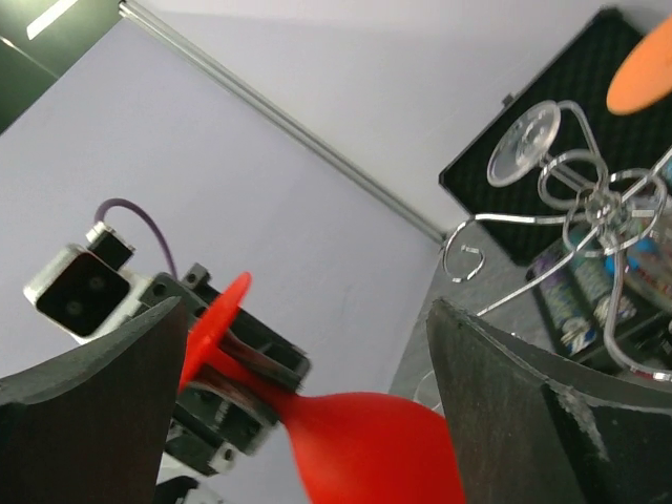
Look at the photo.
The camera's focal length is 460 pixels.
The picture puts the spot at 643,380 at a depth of 51.8 centimetres.
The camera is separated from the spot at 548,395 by 7.6 centimetres.
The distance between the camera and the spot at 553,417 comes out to 7.4 centimetres.
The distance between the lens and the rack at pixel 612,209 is 25.5 centimetres.
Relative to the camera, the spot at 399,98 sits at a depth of 91.7 centimetres.
